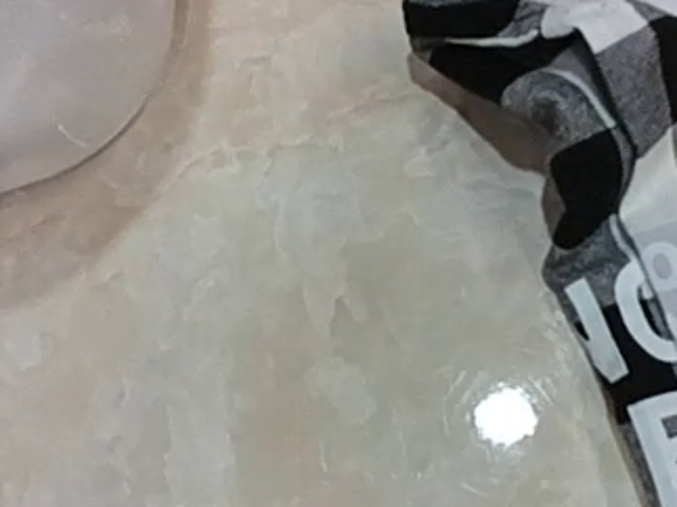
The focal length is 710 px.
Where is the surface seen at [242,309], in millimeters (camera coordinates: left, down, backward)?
(33, 19, -245)

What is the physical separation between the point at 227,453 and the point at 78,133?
12.9 centimetres

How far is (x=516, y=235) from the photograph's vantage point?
235 millimetres

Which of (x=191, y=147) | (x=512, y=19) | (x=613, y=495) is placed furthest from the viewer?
(x=191, y=147)

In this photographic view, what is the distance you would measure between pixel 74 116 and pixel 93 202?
40 millimetres

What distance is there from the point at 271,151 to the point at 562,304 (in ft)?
0.39

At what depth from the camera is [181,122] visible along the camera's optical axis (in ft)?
0.91

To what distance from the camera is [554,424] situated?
211 mm

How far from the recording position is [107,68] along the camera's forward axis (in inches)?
9.65

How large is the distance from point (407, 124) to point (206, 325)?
102 mm

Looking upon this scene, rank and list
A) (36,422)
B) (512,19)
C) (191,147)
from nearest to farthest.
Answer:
(512,19)
(36,422)
(191,147)

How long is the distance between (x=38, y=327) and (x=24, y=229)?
4.4 cm

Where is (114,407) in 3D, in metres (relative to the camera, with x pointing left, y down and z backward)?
(0.080, 0.053, -0.242)

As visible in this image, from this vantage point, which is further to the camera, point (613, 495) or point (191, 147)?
point (191, 147)

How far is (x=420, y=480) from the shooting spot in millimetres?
213

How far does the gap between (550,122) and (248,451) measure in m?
0.14

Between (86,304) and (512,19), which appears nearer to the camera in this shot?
(512,19)

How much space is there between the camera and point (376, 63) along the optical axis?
10.64 inches

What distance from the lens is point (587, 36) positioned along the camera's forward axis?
0.19 meters

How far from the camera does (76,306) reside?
10.18 inches

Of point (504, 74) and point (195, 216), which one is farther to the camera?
point (195, 216)

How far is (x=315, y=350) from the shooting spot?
0.23 meters

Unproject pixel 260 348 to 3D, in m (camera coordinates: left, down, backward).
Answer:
(0.026, 0.032, -0.238)
